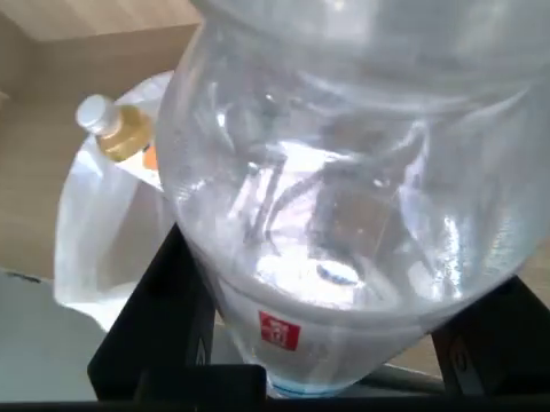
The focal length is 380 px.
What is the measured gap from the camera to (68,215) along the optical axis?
465mm

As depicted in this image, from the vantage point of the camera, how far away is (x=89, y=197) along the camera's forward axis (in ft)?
1.612

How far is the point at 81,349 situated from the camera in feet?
3.640

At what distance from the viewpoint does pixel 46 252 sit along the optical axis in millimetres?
485
